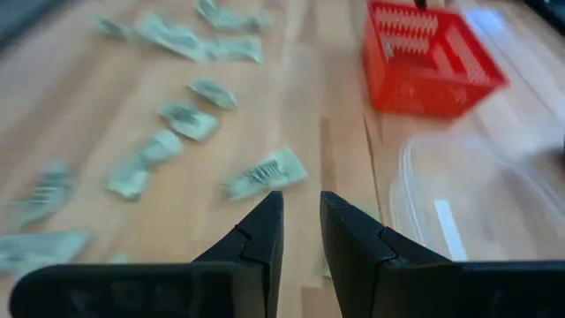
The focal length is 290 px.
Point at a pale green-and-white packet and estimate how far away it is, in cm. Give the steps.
Location: (277, 172)
Edge pixels: (228, 196), (299, 160)
Size in the image = √((299 - 228)² + (196 - 160)²) = 80 px
Actual size ≈ 5.9 cm
Distance from the camera = focal length × actual size / size in the image = 290 × 5.9 / 80 = 21.4 cm
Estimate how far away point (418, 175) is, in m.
0.242
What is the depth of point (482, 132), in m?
0.287
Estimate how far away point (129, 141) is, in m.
0.230
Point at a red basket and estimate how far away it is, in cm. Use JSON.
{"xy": [433, 62], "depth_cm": 35.3}
